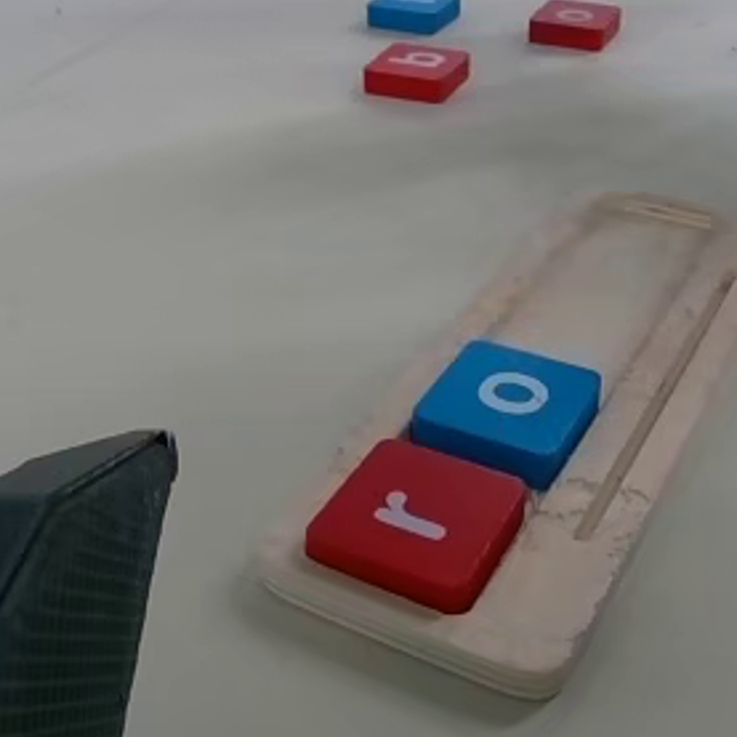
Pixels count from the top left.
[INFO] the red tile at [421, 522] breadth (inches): 1.3
